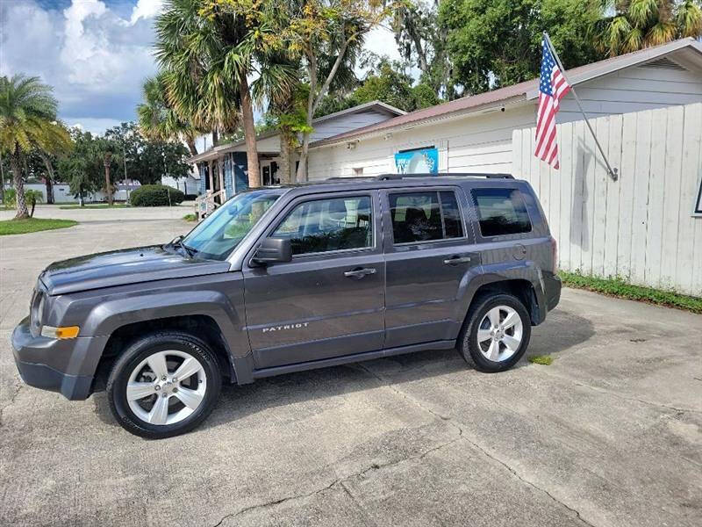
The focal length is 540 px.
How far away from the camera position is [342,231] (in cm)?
426

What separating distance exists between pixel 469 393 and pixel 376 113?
1954 centimetres

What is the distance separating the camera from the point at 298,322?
3.99m

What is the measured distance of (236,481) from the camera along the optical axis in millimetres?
3156

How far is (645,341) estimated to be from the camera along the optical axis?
18.9 ft

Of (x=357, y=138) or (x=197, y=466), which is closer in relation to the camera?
(x=197, y=466)

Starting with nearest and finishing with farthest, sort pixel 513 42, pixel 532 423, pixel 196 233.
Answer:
1. pixel 532 423
2. pixel 196 233
3. pixel 513 42

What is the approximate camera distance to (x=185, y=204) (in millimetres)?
61281

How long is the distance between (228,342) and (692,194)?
6.35 meters

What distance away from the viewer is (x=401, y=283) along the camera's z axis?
4312 millimetres

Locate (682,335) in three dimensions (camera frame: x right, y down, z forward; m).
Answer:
(3.64, 0.78, 5.94)

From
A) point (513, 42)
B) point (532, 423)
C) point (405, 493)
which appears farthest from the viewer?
point (513, 42)

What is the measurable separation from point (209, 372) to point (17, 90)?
2705 centimetres

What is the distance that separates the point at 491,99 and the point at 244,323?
9.02m

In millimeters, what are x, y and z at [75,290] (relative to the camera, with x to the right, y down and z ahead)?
(-1772, 172, 3477)

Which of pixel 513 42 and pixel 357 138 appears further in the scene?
pixel 513 42

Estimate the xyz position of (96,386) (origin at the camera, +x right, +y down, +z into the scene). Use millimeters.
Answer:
(-1709, 824, 3643)

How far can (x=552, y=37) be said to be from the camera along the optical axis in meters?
23.2

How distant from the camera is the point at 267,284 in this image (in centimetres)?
386

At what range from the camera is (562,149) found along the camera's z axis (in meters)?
8.89

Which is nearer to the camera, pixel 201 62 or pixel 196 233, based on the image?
pixel 196 233

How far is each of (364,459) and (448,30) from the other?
101ft

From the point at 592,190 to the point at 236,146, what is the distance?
16.1 m
